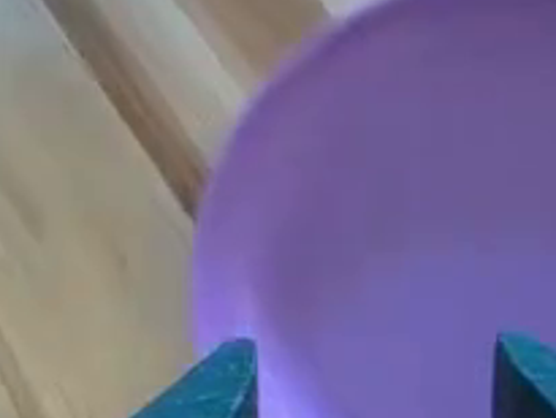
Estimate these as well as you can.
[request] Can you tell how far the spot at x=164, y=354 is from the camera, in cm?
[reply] Depth: 32.5 centimetres.
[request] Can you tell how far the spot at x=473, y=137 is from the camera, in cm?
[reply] Depth: 30.5 centimetres.
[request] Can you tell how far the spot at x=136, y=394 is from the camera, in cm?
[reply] Depth: 32.5 centimetres.
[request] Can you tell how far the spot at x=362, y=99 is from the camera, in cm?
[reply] Depth: 31.0 centimetres.
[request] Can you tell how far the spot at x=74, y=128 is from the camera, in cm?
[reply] Depth: 35.7 centimetres.
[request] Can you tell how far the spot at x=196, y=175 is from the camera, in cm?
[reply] Depth: 33.6 centimetres.
